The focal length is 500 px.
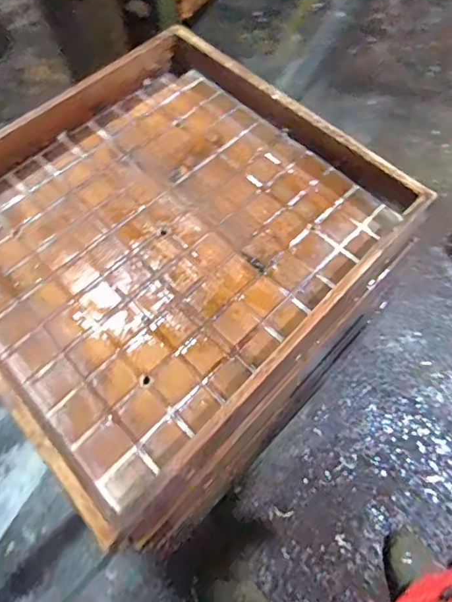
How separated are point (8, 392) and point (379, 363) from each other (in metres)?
1.15

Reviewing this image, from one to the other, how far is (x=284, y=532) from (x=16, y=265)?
3.251 ft

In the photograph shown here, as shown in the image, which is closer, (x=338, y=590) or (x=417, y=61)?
(x=338, y=590)

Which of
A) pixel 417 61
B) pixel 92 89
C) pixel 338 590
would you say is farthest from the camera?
pixel 417 61

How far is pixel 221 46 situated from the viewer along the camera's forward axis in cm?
225.3

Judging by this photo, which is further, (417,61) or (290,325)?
(417,61)

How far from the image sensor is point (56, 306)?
2.344ft

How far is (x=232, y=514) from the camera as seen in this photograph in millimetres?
1393

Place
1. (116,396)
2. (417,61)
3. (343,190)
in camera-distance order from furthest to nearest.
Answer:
(417,61) → (343,190) → (116,396)

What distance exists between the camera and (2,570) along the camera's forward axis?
4.772ft

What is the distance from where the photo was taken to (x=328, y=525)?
137.6 cm

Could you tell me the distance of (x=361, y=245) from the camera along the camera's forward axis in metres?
0.71

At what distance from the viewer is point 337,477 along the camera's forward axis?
1.41 meters

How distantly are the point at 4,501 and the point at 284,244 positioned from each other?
1.32 metres

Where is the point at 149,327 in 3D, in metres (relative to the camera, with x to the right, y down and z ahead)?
(-0.099, 0.029, 0.695)

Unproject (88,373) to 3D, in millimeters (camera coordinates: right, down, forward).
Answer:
(-169, 83, 675)

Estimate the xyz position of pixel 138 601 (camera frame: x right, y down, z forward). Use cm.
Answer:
(-19.2, 66.6, 132.8)

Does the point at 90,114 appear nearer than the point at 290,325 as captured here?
No

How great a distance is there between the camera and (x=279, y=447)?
144.6cm

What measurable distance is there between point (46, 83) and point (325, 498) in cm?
205.0

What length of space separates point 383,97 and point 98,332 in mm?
1938

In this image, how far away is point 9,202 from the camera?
0.79 meters

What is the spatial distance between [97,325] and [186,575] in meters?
0.90
